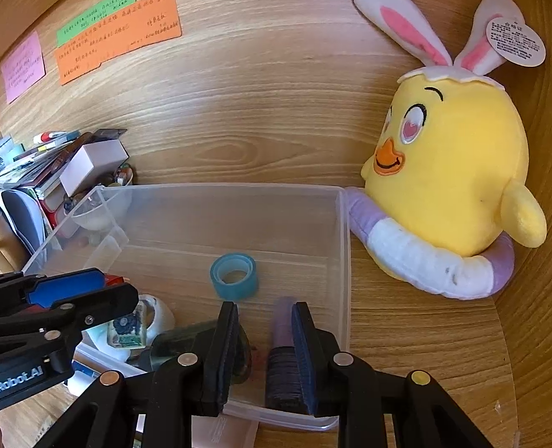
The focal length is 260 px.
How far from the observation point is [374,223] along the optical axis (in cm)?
15.0

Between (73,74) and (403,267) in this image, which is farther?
(73,74)

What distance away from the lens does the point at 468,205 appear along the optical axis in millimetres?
119

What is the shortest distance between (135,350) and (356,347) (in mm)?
159

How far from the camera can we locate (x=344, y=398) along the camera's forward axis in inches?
2.39

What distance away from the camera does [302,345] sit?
88 mm

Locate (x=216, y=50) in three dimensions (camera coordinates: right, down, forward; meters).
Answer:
(-0.058, -0.182, 0.219)

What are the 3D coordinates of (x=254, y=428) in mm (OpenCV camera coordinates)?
(-12, 126, 123)

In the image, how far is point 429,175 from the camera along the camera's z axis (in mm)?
133

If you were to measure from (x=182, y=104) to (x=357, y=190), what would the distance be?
0.214 meters

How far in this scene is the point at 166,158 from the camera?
0.306 m

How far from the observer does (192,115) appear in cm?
26.8

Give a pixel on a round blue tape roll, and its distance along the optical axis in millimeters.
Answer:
[234, 280], 209 millimeters

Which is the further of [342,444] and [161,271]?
[161,271]

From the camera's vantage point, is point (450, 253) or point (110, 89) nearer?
point (450, 253)

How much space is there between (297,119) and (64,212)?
1.024ft

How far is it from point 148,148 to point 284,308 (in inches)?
10.34

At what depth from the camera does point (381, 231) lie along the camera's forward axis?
0.145 m

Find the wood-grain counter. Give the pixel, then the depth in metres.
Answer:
[413, 346], 0.159 metres
